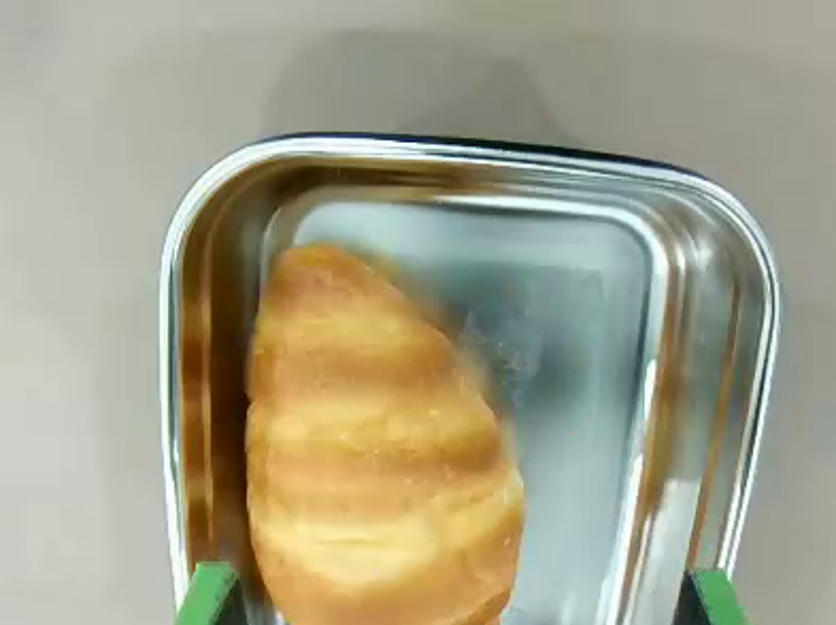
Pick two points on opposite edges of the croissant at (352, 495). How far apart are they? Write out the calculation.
Actual span ~ 6.7 cm
Opposite edges: (247, 495), (524, 495)
Span in pixels = 524 - 247 = 277 px
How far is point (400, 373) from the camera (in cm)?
16.8
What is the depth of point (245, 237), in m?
0.179
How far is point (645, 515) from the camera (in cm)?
20.9
